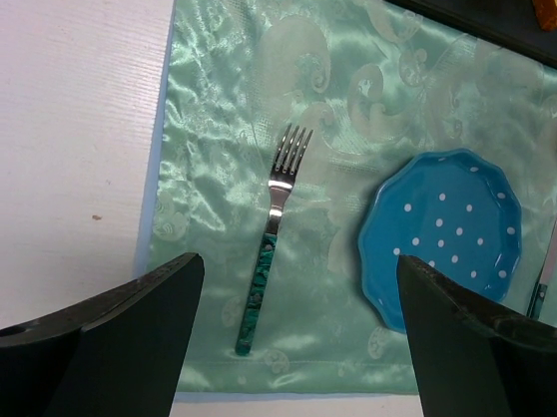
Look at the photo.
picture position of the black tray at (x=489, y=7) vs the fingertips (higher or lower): higher
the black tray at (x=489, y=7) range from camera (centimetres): 40
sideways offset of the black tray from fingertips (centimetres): 19 right
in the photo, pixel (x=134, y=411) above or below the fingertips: below
